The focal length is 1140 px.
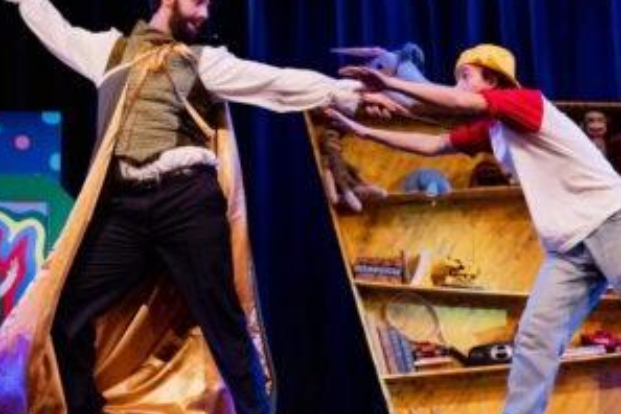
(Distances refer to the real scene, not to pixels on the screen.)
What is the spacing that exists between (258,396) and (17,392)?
0.73 metres

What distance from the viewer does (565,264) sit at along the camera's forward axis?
3422mm

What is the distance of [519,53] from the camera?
4.90 m

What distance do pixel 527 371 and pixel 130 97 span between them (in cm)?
148

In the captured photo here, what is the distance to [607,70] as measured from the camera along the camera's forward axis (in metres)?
4.88

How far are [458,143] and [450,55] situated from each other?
1.24 metres

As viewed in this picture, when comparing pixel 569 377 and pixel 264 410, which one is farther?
pixel 569 377

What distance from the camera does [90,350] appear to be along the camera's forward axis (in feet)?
11.7

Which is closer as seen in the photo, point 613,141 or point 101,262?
point 101,262

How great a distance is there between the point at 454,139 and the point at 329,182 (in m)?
0.75

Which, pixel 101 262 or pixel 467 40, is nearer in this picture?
pixel 101 262

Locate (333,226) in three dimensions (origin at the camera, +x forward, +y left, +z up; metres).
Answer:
(4.64, -0.09, -0.08)

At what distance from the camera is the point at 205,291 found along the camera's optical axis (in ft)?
11.1

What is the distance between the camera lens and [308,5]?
16.9 ft

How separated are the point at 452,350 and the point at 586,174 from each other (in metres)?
1.28

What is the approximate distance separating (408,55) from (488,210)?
71 cm

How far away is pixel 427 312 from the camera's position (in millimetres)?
4618

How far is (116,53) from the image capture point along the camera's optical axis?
3714 mm

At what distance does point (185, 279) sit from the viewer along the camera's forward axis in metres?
3.44

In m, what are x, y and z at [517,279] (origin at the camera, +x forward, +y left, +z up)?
(4.58, -0.83, -0.29)

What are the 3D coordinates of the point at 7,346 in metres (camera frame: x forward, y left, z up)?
(3.42, 0.91, -0.42)
